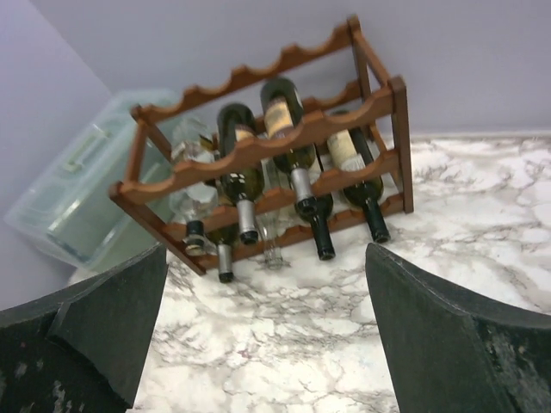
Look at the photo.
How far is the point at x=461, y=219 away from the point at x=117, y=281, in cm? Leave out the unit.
58.5
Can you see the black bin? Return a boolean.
false
